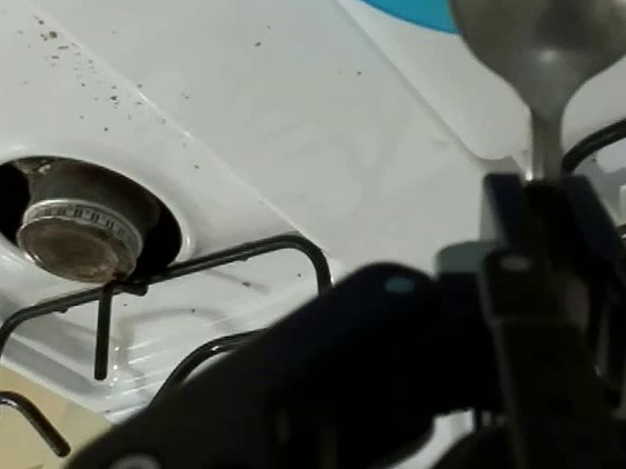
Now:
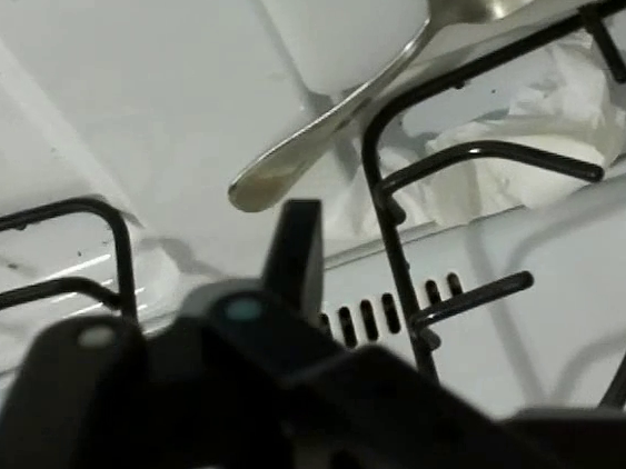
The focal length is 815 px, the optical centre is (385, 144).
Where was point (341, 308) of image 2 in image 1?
hidden
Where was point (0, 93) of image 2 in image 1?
[204, 155]
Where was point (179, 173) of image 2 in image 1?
[364, 225]
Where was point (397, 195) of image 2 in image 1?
hidden
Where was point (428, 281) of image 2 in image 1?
out of view
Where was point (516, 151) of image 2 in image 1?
out of view
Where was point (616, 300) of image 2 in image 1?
out of view
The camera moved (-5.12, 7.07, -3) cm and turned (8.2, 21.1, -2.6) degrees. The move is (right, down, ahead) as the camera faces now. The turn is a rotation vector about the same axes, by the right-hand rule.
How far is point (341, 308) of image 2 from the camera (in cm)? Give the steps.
Match in image 1: hidden, so can't triangulate
Depth ≈ 40.1 cm
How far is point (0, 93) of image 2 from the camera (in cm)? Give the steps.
Match in image 1: (204, 155)
Lens distortion: small
With the camera's turn undone = (204, 155) rotated by (-8.2, -21.1, 2.6) degrees = (-166, 269)
Parallax in y = 269 - 93 = 176 px
Pixels from centre = 269 - 144 = 125 px
Depth = (focal length * move down - pixels from centre * move ahead) / parallax = (815 * 7.07 - 125 * (-3)) / 176 = (5762.05 - (-375)) / 176 = 6137.05 / 176 = 34.9 cm
